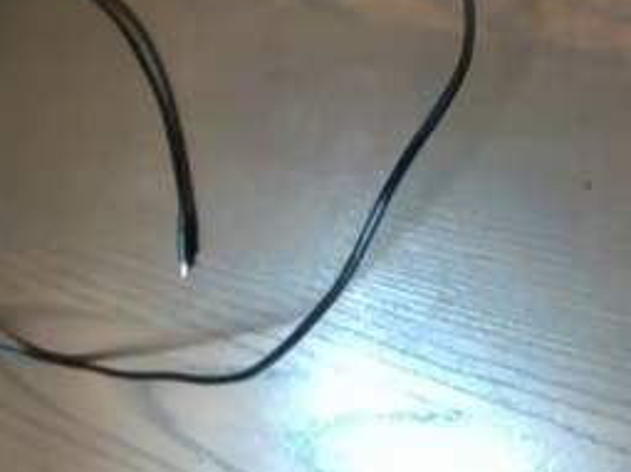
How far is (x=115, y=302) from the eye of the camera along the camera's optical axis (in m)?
0.450

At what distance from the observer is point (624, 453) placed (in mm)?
372

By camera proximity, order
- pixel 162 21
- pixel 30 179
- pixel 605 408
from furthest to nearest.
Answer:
1. pixel 30 179
2. pixel 162 21
3. pixel 605 408

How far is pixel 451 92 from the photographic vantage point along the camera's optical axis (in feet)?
1.203

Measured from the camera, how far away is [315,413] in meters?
0.422

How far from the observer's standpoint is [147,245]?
1.428 ft

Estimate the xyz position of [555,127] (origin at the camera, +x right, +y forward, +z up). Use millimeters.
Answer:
(106, 355, 48)

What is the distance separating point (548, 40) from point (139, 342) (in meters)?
0.265

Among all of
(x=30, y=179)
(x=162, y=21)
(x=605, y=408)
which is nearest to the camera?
(x=605, y=408)

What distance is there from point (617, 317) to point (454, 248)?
8.0 centimetres

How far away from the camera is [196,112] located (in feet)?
1.346

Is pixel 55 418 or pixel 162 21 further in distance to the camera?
pixel 55 418

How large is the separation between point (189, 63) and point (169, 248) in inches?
3.85

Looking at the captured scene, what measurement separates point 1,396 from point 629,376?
1.186 ft

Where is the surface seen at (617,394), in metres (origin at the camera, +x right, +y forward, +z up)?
(0.140, 0.368, -0.074)

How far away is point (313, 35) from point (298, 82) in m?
0.023

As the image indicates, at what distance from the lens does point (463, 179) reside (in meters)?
0.373

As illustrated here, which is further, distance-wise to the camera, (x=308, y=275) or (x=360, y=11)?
(x=308, y=275)

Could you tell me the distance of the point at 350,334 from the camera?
40.6cm

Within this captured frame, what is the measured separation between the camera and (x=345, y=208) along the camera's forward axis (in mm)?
394

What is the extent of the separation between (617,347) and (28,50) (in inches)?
13.27

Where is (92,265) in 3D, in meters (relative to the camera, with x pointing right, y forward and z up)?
(-0.124, 0.450, -0.017)

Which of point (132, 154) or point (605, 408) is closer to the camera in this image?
point (605, 408)
